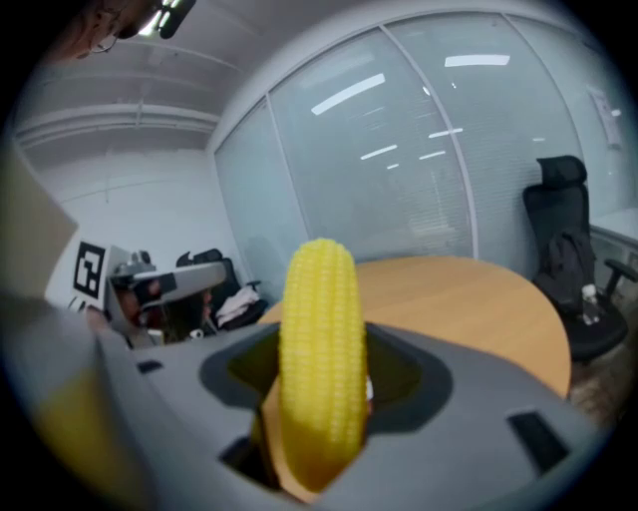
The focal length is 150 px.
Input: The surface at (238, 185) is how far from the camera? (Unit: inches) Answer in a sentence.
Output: From the lens, the surface at (238, 185) is about 54.8 inches away.
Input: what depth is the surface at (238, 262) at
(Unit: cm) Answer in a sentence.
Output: The z-distance from the camera to the surface at (238, 262) is 179.0 centimetres.
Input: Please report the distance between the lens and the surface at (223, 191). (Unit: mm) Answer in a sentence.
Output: The camera sees the surface at (223, 191) at a depth of 1565 millimetres.
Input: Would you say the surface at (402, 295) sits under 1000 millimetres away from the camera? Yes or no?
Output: Yes
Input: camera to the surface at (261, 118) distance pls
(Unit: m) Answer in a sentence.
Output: In this image, the depth of the surface at (261, 118) is roughly 1.019 metres.
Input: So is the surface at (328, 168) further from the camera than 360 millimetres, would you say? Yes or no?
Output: Yes
